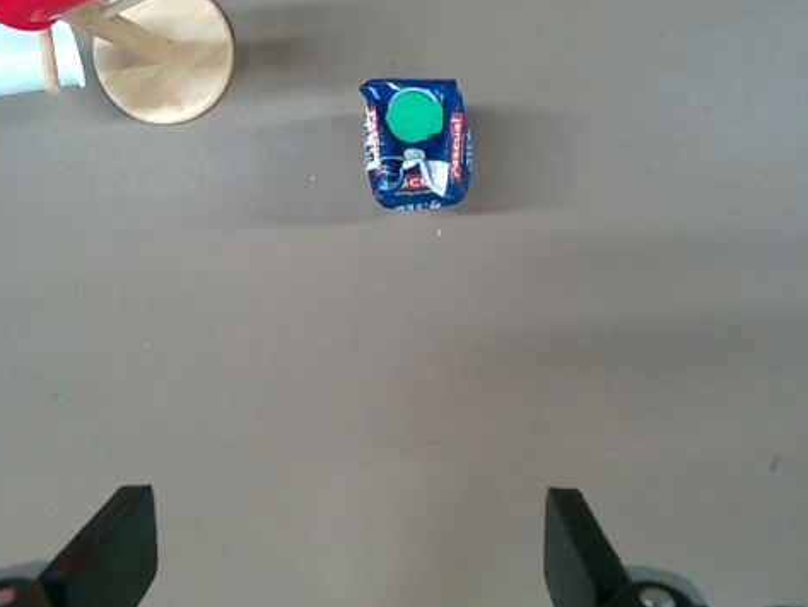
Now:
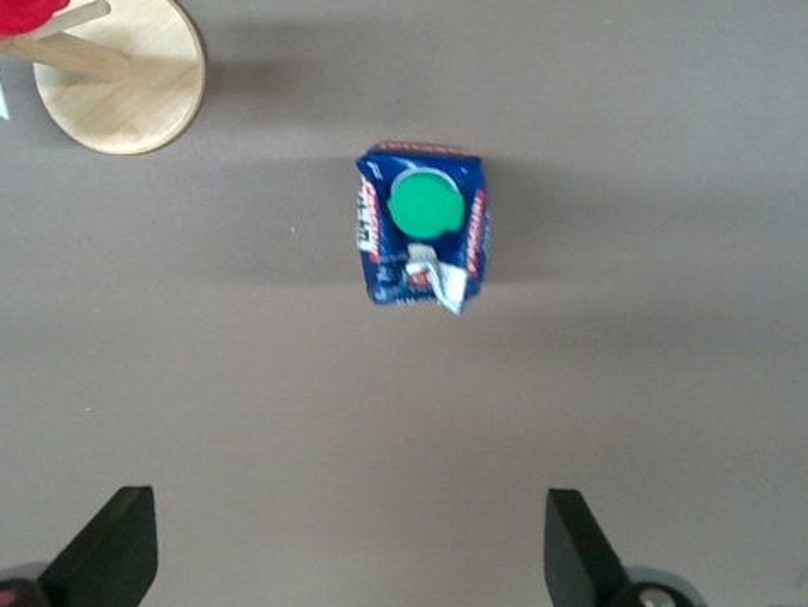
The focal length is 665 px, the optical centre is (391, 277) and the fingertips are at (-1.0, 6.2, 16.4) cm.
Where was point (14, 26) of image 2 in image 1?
out of view
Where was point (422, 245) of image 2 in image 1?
[414, 149]
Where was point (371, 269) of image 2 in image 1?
[377, 180]
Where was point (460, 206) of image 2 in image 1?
[441, 113]
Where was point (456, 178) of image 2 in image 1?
[437, 93]
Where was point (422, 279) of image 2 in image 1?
[417, 178]
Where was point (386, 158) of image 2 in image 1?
[383, 83]
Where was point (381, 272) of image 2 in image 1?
[384, 172]
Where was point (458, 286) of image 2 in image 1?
[443, 174]
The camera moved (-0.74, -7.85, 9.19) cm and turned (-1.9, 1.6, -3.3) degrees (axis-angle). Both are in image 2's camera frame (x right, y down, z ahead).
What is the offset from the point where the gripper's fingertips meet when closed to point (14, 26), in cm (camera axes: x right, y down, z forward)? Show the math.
Same point in image 1: out of view, so can't triangulate
Depth ≈ 21.9 cm
Right of the camera ≈ -12.6 cm
Down from the camera ≈ -8.4 cm
From the fingertips = (right, down, depth) - fingertips = (-12.6, -8.4, 21.9) - (-1.0, 6.2, 16.4) = (-11.6, -14.6, 5.5) cm
Would closing now pinch that exact spot? no
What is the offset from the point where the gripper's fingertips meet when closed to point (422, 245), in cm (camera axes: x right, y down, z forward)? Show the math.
Same point in image 1: (414, 149)
Lens distortion: small
Without the rotation = (414, 149) rotated by (1.9, -1.6, 3.3) degrees = (404, 127)
Disparity in y = 127 - 245 = -118 px
Pixels from centre = 127 - 277 = -150 px
Depth = (focal length × move down - pixels from centre × move ahead) / disparity = (665 × (-7.85) - (-150) × 9.19) / (-118) = (-5220.25 - (-1378.5)) / (-118) = -3841.75 / (-118) = 32.6 cm
Right of the camera = (x - centre x) × depth / focal length = (422 - 391) × 32.6 / 665 = 1.5 cm
Down from the camera = (y - centre y) × depth / focal length = (245 - 277) × 32.6 / 665 = -1.6 cm
From the fingertips = (right, down, depth) - fingertips = (1.5, -1.6, 32.6) - (-1.0, 6.2, 16.4) = (2.5, -7.8, 16.2) cm
Would closing now pinch that exact spot? no
